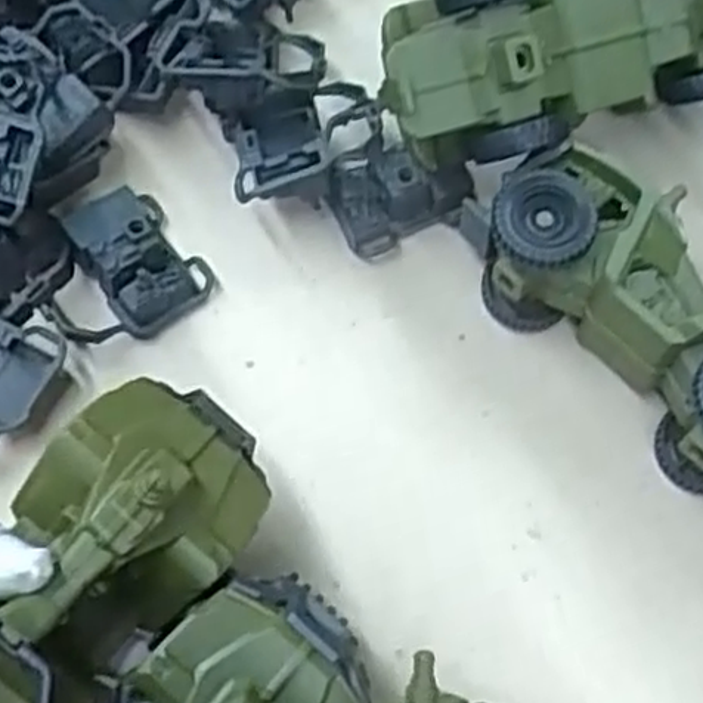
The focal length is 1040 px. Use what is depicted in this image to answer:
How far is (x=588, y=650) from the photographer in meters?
0.45

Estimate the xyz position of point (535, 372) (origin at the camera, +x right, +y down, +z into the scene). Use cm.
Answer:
(8.9, 1.0, 50.2)

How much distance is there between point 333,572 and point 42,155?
9.13 inches

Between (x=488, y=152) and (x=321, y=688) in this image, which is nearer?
(x=321, y=688)

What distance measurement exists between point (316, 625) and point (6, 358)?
210 mm

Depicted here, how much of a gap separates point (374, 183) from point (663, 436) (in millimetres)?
187

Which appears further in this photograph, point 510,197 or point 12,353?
point 12,353

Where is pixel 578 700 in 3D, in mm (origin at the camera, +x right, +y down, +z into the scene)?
(98, 152, 446)

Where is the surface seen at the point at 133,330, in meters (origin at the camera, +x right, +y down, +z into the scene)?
(-0.104, -0.010, 0.504)

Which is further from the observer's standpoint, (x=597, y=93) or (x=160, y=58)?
(x=160, y=58)

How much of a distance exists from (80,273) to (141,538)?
7.57 inches

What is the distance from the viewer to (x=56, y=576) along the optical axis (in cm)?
36.0

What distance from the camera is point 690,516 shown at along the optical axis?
471 millimetres

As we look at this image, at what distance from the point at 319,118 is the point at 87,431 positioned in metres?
0.22

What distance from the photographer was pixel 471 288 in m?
0.51

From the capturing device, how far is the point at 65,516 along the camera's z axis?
1.288 feet

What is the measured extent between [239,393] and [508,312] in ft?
0.44

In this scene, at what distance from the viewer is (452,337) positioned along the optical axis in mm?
509

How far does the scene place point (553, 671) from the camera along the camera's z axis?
17.73 inches

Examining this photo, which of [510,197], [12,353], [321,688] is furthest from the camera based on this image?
[12,353]

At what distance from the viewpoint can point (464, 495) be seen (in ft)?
1.58

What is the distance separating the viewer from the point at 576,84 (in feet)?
1.60

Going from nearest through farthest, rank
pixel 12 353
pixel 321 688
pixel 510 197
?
1. pixel 321 688
2. pixel 510 197
3. pixel 12 353
